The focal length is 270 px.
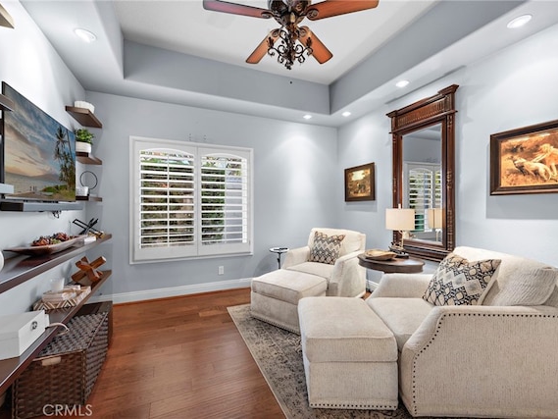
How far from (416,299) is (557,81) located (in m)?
1.93

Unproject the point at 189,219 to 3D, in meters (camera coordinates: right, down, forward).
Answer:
(-1.18, 0.13, 3.55)

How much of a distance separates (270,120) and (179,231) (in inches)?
82.5

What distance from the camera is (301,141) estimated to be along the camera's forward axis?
4.34 metres

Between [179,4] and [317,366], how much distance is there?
3.06 m

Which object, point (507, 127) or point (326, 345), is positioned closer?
point (326, 345)

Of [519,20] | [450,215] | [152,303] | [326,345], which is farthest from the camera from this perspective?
[152,303]

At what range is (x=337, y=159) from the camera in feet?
15.1

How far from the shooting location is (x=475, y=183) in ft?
8.33

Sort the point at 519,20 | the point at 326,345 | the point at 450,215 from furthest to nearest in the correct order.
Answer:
the point at 450,215 > the point at 519,20 > the point at 326,345

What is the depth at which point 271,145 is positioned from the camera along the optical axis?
4.11m

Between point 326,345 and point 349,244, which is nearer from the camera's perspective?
point 326,345

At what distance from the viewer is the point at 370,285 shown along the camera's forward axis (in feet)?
12.3

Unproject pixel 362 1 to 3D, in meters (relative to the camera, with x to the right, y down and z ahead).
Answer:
(0.52, -1.30, 1.68)

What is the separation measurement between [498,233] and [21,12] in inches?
159

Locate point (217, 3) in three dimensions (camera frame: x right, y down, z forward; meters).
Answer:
(-0.39, -1.31, 1.70)

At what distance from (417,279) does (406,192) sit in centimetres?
136

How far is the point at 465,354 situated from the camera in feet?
4.90

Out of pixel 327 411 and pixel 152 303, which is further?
pixel 152 303

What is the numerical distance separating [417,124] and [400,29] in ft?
3.23

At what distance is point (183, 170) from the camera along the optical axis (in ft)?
11.7

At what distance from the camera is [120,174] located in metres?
3.29

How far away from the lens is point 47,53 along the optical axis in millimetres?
2192
